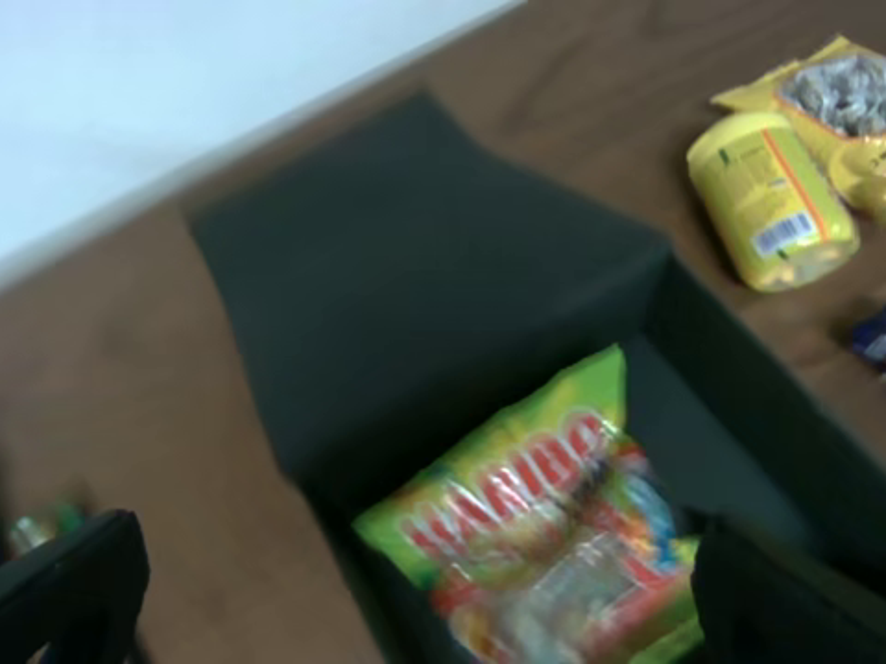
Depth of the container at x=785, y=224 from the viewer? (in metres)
0.299 metres

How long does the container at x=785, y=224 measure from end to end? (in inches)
4.0 inches

